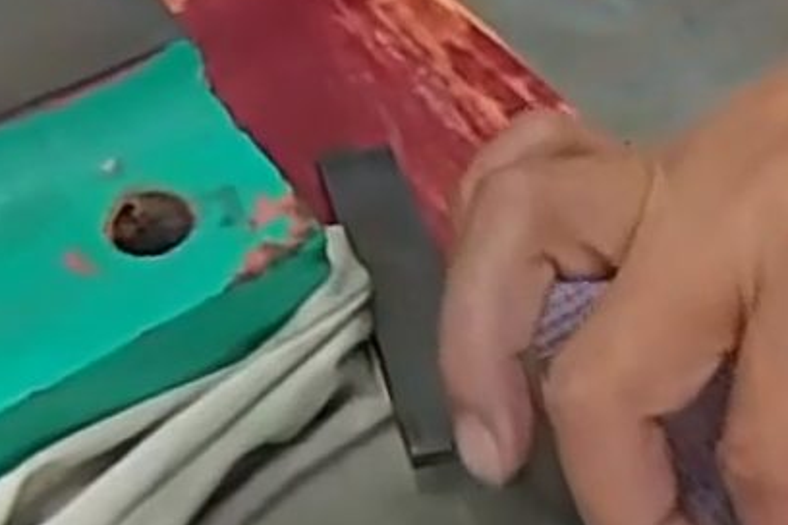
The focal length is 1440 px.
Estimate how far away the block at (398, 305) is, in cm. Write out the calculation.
Edge pixels: (356, 148), (451, 458)
True span ~ 6.8 cm
Apparent span = sqrt((451 - 356)**2 + (458 - 148)**2) = 324 px
Depth = focal length * true span / apparent span = 1440 * 6.8 / 324 = 30.2 cm
